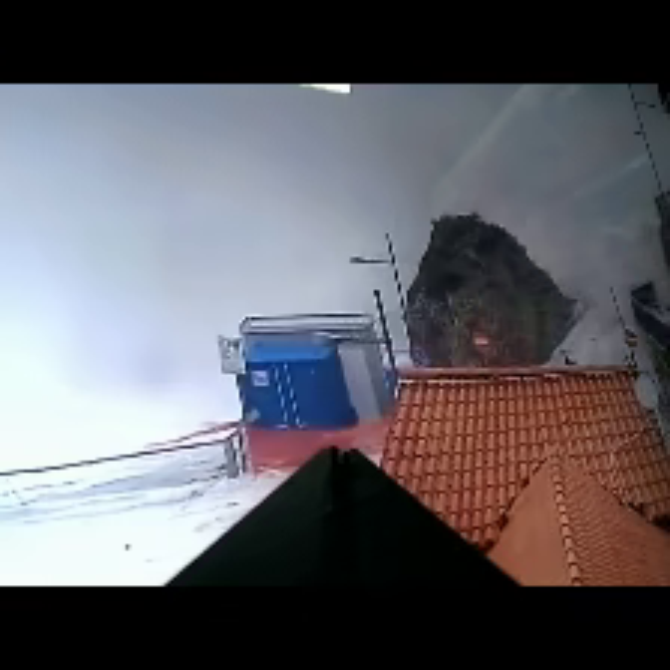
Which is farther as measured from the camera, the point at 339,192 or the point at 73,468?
the point at 339,192

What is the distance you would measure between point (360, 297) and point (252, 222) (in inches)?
4.95

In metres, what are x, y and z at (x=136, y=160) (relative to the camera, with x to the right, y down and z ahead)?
(-0.153, -0.161, 0.620)

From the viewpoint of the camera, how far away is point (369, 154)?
0.771 metres

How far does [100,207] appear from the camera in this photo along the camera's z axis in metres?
0.585

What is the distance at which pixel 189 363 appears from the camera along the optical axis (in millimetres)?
587

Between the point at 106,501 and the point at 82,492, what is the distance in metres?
0.018

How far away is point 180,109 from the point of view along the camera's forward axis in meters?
0.661

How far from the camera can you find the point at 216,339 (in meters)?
0.600

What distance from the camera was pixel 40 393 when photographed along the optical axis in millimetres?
515

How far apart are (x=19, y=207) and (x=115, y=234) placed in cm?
7.4

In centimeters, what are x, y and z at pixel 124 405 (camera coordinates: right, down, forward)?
(-14.4, 4.5, 54.6)

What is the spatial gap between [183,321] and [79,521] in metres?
0.180

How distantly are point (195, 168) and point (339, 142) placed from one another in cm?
17.7

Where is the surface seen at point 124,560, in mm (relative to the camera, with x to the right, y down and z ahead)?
(-133, 151, 504)

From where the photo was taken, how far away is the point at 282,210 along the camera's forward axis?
0.681 meters

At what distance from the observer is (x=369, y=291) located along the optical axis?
0.703 meters

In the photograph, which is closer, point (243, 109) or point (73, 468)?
point (73, 468)

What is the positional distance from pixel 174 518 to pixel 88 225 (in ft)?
0.793

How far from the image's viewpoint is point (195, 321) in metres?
0.596
